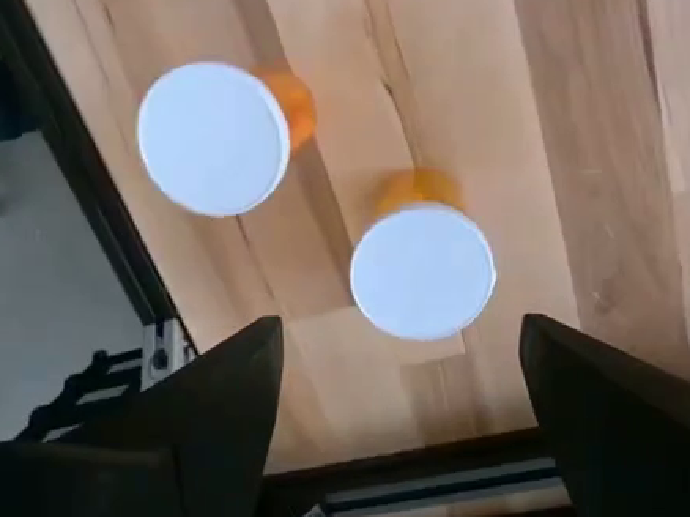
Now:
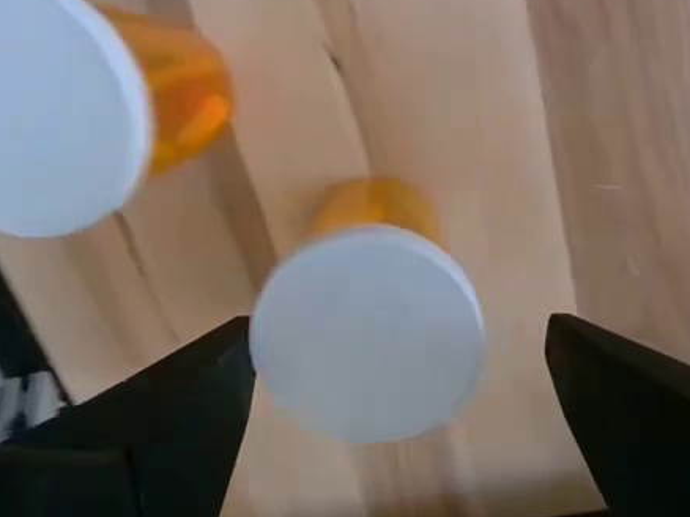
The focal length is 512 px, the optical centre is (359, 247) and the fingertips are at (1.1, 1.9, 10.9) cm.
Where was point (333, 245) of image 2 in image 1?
[399, 217]
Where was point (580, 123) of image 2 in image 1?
[564, 126]
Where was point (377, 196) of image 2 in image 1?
[419, 182]
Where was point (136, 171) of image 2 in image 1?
[278, 179]
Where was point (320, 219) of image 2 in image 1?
[379, 201]
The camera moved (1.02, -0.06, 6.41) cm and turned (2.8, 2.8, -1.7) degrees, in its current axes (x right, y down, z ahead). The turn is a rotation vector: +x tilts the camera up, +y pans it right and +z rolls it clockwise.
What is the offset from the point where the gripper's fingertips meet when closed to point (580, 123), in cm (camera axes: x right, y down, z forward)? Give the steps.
Same point in image 1: (564, 126)
Lens distortion: small
With the camera's turn undone = (564, 126) rotated by (-2.8, -2.8, 1.7) degrees = (537, 160)
Disparity in x = 537 - 580 = -43 px
Pixels from centre = 537 - 359 = 178 px
Depth = (focal length * move right - pixels from centre * move ahead) / disparity = (512 * 1.02 - 178 * 6.41) / (-43) = (522.24 - 1140.98) / (-43) = -618.74 / (-43) = 14.4 cm
Right of the camera = (x - centre x) * depth / focal length = (580 - 359) * 14.4 / 512 = 6.2 cm
Down from the camera = (y - centre y) * depth / focal length = (123 - 247) * 14.4 / 512 = -3.5 cm
From the fingertips = (right, down, depth) - fingertips = (6.2, -3.5, 14.4) - (1.1, 1.9, 10.9) = (5.1, -5.4, 3.5) cm
Between the fingers? no
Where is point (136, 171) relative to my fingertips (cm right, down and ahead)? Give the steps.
Same point in image 1: (278, 179)
Lens distortion: small
With the camera's turn undone = (278, 179) rotated by (-2.8, -2.8, 1.7) degrees = (254, 201)
Disparity in x = 254 - 136 = 118 px
Pixels from centre = 254 - 359 = -105 px
Depth = (focal length * move right - pixels from centre * move ahead) / disparity = (512 * 1.02 - (-105) * 6.41) / 118 = (522.24 - (-673.05)) / 118 = 1195.29 / 118 = 10.1 cm
Right of the camera = (x - centre x) * depth / focal length = (136 - 359) * 10.1 / 512 = -4.4 cm
Down from the camera = (y - centre y) * depth / focal length = (171 - 247) * 10.1 / 512 = -1.5 cm
From the fingertips = (right, down, depth) - fingertips = (-4.4, -1.5, 10.1) - (1.1, 1.9, 10.9) = (-5.5, -3.4, -0.8) cm
Between the fingers? no
